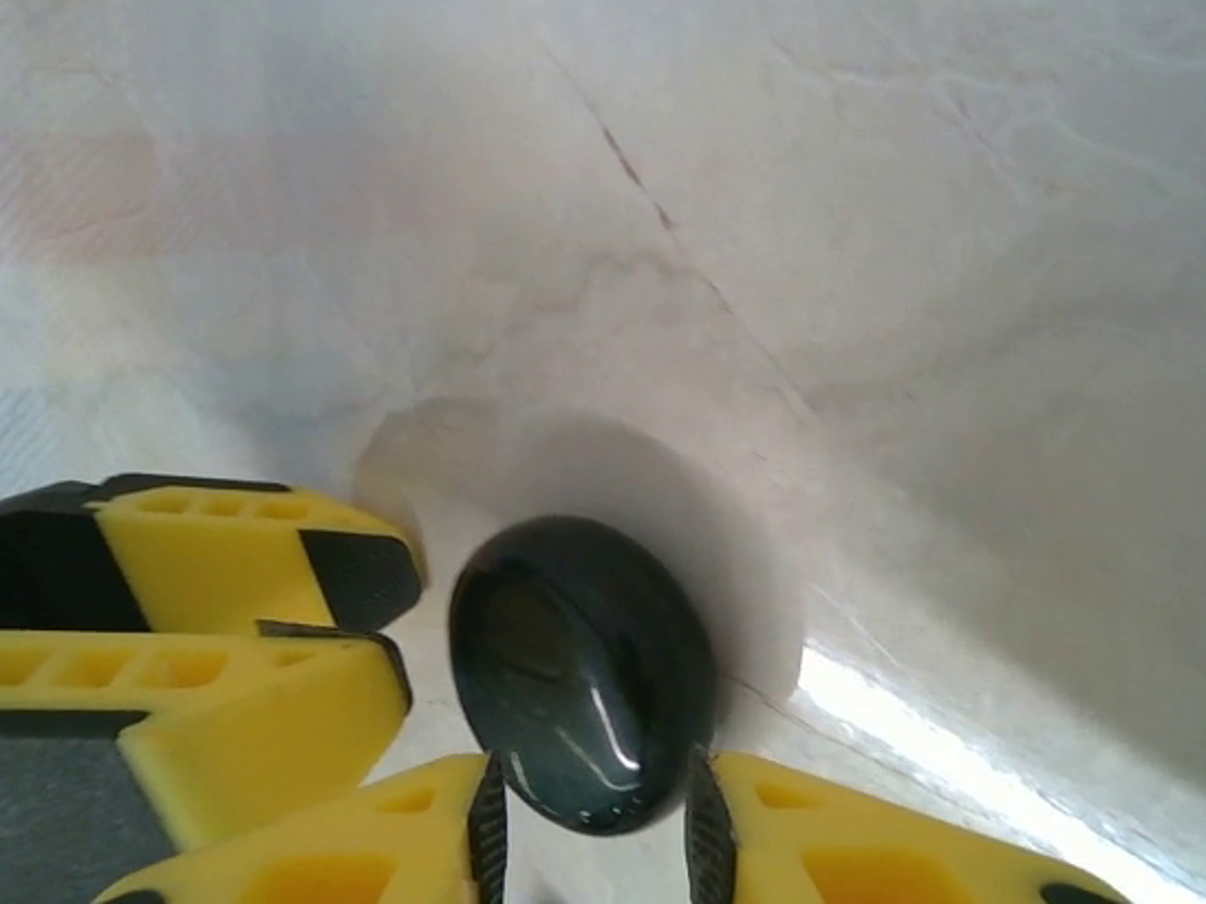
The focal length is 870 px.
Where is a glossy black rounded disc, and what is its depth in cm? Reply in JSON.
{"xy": [583, 664], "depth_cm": 11.7}
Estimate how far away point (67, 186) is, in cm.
27.4
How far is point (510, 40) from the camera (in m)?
0.126
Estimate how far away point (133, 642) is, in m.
0.121
